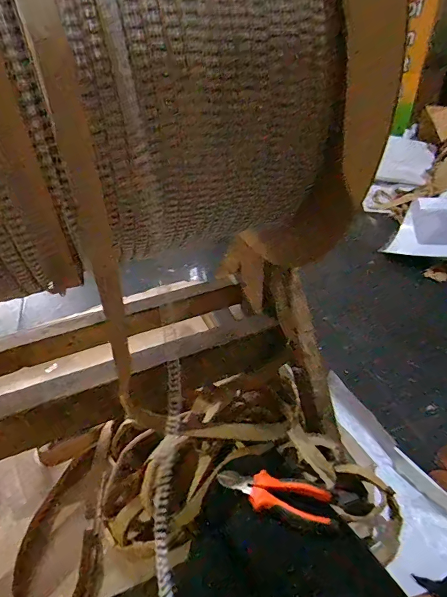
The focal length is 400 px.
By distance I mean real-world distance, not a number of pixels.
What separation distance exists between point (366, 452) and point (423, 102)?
163.1 cm

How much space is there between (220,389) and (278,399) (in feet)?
0.342

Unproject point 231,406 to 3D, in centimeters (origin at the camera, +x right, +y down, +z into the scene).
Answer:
(1.4, 18.9, 69.8)

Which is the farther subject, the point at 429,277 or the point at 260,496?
the point at 429,277

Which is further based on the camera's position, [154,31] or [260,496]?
[260,496]

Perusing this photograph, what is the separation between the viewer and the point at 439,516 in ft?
2.174

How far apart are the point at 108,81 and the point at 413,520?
78.0 centimetres

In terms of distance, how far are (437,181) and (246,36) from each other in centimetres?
173.3

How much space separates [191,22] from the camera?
313mm

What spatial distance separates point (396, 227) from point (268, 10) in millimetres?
1258

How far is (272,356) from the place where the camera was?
0.684m

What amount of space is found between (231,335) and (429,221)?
1017 mm

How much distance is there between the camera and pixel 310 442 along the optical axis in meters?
0.654

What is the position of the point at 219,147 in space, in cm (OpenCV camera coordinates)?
(-0.4, -14.0, 36.7)

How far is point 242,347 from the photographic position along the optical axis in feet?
2.288

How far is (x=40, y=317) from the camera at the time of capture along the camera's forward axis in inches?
40.90

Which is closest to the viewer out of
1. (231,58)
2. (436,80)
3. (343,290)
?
(231,58)

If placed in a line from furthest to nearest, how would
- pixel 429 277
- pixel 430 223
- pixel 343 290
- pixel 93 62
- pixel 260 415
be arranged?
pixel 430 223
pixel 429 277
pixel 343 290
pixel 260 415
pixel 93 62

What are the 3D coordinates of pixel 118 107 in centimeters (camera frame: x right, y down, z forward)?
(-8.4, -15.3, 31.8)

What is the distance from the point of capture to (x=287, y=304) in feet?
2.154

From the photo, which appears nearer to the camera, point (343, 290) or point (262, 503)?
point (262, 503)

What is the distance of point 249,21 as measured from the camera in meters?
0.328

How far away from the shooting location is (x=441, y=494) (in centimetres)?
67.0
